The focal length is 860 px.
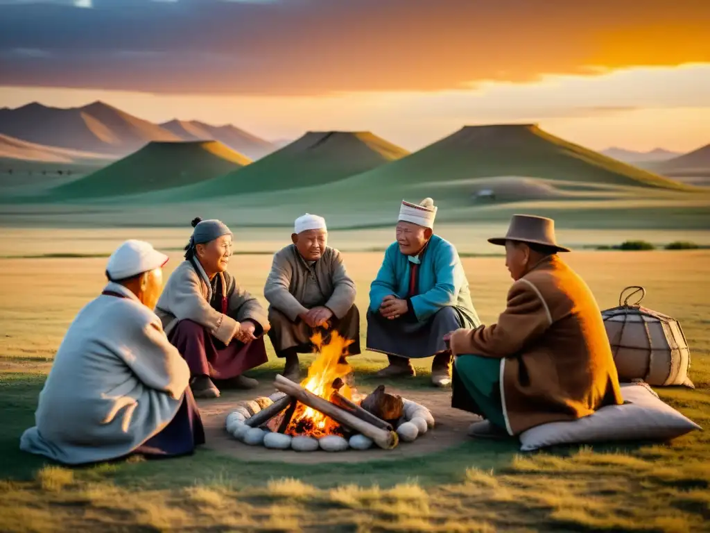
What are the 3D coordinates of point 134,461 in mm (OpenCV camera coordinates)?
(-1341, 1185, 5258)

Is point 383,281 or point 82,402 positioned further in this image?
point 383,281

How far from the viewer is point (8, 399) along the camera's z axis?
6.98 metres

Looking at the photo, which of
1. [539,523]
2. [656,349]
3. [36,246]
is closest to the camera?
[539,523]

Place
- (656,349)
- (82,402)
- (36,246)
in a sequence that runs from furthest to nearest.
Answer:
(36,246), (656,349), (82,402)

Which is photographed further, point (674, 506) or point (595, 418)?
point (595, 418)

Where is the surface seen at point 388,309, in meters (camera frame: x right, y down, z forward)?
(0.30, 0.39, 7.76)

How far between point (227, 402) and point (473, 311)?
2434 millimetres

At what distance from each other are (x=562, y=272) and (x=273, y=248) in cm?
2098

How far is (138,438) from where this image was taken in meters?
5.27

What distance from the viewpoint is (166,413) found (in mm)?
5383

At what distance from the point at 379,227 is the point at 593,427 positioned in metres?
37.7

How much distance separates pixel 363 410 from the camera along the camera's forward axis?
5.80 m

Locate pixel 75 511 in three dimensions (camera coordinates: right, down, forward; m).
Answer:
(-1.46, 1.28, 4.50)

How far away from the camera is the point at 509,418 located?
5637 mm

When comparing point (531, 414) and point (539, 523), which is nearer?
point (539, 523)

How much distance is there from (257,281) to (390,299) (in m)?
8.27

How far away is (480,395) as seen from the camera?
579cm

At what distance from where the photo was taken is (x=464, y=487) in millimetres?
4824

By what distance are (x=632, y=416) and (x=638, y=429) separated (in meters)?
0.09

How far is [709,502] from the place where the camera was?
4609 mm

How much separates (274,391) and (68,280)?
10.0 m

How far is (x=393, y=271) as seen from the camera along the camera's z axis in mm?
8164
